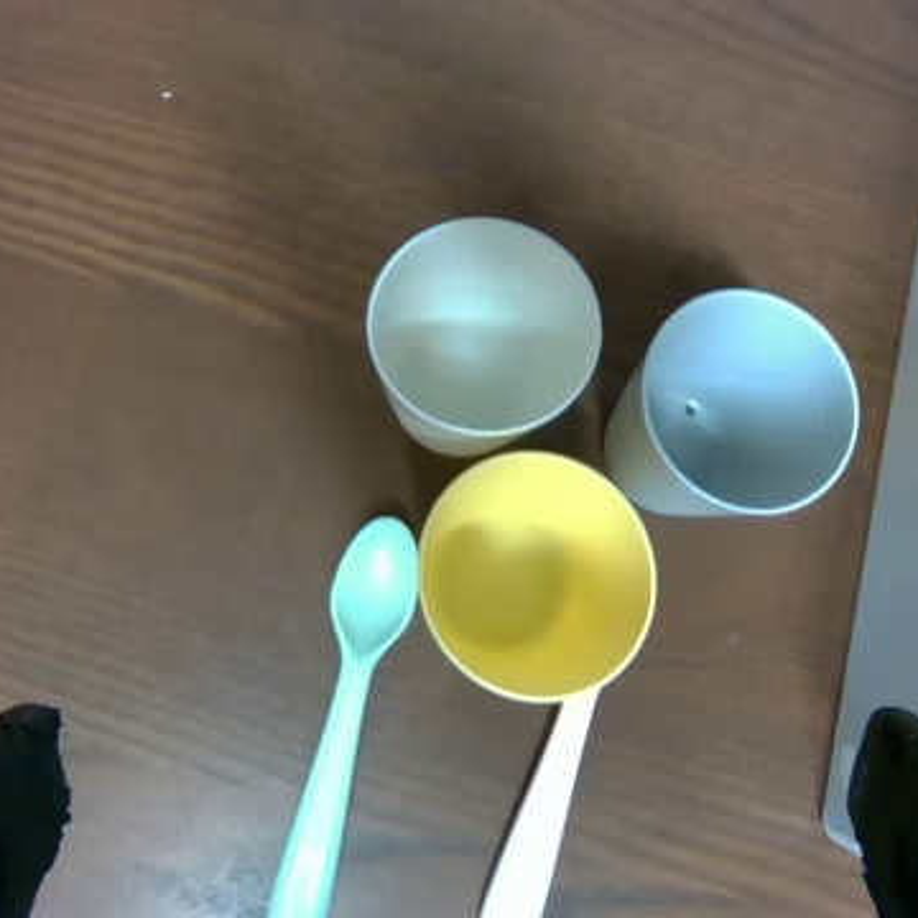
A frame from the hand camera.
Left or right: which way must the jaws travel to line up with the spoon @ (376, 582)?
Answer: left
Relative to the hand, does the yellow cup @ (534, 544) fall on the left or right?
Answer: right
How far to go forward till I'm level with the spoon @ (376, 582)? [millimeters] Leave out the unit.
Answer: 202
What distance is the yellow cup @ (534, 544) from the camera at? [millimeters] Leave out the unit.
Answer: 335
